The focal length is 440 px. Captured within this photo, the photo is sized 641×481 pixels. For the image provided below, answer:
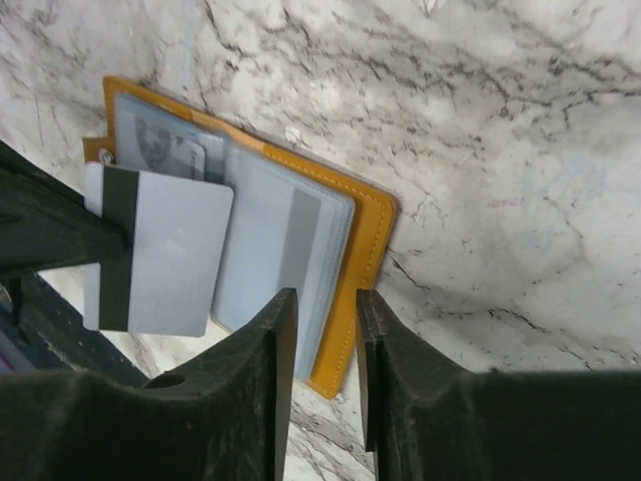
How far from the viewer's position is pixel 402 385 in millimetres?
67

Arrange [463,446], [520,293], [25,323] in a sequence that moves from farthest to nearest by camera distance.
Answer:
[25,323] > [520,293] > [463,446]

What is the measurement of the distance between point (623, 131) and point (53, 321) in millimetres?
416

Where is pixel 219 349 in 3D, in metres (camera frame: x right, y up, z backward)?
(-0.021, -0.023, -0.093)

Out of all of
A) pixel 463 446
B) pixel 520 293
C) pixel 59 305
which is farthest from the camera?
pixel 59 305

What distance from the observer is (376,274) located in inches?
6.47

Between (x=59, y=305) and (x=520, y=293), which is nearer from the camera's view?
(x=520, y=293)

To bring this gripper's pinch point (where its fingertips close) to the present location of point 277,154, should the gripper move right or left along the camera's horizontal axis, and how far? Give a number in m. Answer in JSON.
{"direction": "left", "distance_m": 0.019}

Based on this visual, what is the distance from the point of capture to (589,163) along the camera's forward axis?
11.4 centimetres

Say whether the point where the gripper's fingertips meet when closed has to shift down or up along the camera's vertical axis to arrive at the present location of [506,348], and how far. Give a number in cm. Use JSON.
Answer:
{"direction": "down", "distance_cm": 1.8}

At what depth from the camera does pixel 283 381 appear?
0.12 m

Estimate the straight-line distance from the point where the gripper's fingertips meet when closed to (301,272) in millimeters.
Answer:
29

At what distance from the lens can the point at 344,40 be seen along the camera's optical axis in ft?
0.47

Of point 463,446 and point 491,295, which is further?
point 491,295

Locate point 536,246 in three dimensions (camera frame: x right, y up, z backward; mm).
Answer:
(66, -2, -129)

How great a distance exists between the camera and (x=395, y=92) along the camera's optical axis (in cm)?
14.0

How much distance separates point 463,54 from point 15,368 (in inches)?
21.11

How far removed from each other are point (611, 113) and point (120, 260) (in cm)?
18.2

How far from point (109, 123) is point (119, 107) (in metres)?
0.03

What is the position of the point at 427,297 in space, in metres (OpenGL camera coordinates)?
(0.039, -0.021, -0.158)

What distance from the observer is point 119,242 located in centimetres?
17.8

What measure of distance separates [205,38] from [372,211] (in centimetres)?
9.9

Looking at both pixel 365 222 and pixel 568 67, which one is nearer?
pixel 568 67

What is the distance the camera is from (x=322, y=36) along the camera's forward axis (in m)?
0.15

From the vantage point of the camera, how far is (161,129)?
0.20 m

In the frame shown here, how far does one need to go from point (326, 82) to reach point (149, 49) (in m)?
0.10

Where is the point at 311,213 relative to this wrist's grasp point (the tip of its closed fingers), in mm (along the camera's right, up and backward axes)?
(-6, 29, -16)
